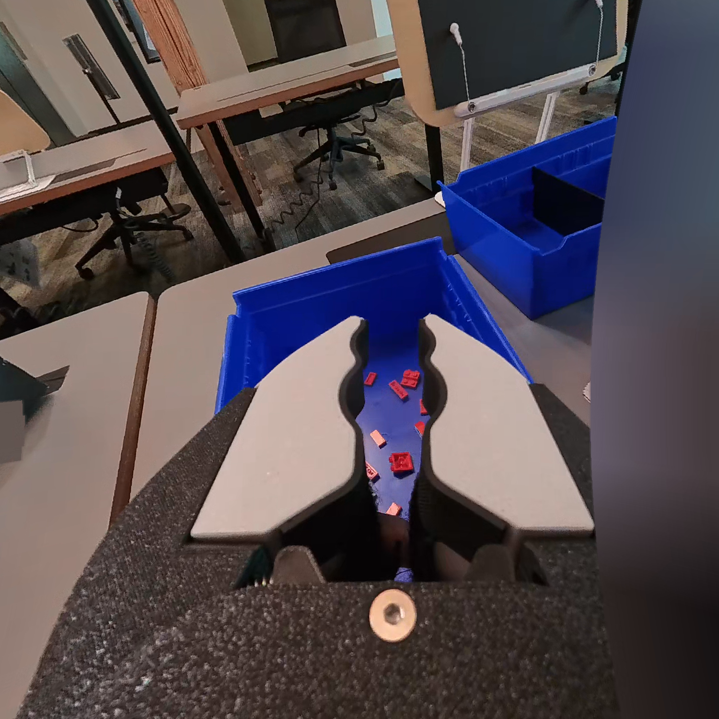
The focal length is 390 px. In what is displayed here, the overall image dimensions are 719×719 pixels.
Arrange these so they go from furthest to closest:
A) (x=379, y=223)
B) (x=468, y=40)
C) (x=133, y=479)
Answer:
(x=379, y=223), (x=468, y=40), (x=133, y=479)

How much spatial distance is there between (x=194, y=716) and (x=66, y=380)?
591mm

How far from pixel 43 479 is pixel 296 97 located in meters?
1.482

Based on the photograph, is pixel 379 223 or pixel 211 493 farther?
pixel 379 223

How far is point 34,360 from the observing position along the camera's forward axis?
0.576 metres

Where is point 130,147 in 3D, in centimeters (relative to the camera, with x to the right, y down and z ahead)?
(-91.4, -86.0, 162.5)

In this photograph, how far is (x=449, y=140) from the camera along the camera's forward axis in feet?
9.269

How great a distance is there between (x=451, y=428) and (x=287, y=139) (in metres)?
4.321

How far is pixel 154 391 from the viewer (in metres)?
0.484

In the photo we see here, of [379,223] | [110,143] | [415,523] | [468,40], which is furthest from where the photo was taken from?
[110,143]

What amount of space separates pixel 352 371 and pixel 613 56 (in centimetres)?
70.3

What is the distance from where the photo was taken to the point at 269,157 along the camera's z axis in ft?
11.423

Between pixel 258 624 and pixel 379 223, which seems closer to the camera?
pixel 258 624

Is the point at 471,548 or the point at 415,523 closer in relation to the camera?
the point at 471,548

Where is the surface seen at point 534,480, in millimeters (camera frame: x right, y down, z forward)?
(33, 22, 69)

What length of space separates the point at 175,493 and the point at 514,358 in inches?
9.05

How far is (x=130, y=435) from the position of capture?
1.443 feet

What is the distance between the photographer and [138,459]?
1.365 feet

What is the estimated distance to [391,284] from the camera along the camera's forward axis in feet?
1.304

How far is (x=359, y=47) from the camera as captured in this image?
184.8 cm

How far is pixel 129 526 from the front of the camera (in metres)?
0.070

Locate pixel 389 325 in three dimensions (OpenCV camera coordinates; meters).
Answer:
(0.037, -0.039, 0.433)

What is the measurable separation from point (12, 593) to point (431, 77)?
0.673 meters
